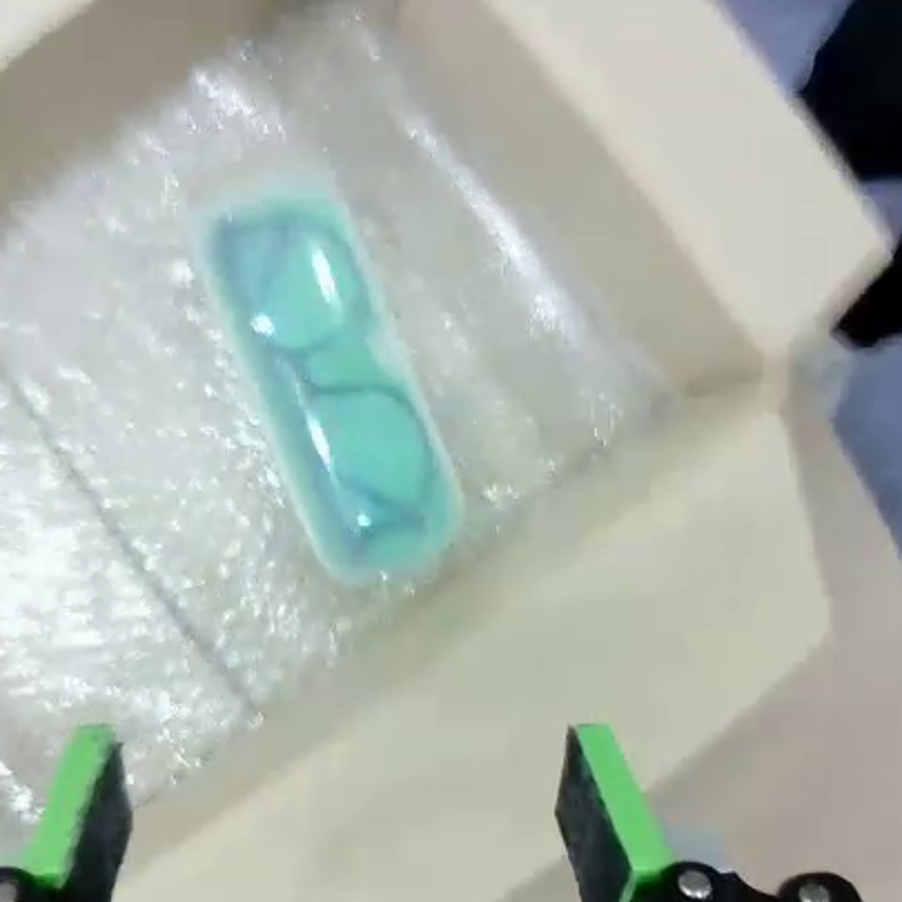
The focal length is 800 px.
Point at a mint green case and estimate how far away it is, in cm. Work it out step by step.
Location: (364, 459)
Edge pixels: (265, 411), (399, 357)
Apparent span = √((399 - 265)² + (411 - 357)²) = 144 px
Physical span ≈ 5.5 cm
Depth = focal length · physical span / apparent span = 800 · 5.5 / 144 = 30.6 cm
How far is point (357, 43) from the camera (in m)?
0.301
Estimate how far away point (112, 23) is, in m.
0.236
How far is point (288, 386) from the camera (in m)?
0.293
